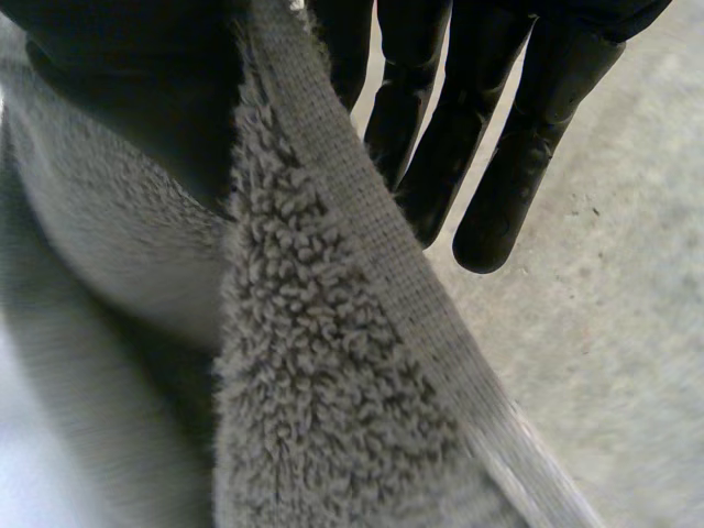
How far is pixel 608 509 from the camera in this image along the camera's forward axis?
1.610 feet

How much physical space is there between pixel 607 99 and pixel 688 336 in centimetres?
30.4

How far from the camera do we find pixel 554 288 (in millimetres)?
554

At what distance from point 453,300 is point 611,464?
26.4 cm

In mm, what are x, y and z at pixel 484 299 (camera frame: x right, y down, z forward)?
(187, 54, 594)

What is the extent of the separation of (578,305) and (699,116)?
0.261m

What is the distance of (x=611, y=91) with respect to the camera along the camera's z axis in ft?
1.809

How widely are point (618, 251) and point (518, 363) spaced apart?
7.28 inches

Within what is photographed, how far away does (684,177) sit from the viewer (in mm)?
503

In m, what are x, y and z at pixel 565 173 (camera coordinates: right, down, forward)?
(0.287, -0.115, 0.567)

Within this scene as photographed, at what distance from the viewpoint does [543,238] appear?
56.8cm

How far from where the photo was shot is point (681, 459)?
467 millimetres

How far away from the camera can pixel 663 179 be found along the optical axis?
1.684 ft

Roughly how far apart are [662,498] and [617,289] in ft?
0.759

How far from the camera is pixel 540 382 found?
545 mm

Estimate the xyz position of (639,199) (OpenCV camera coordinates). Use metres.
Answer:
(0.355, -0.074, 0.522)

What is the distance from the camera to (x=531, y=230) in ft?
1.890

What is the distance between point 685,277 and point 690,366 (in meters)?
0.099
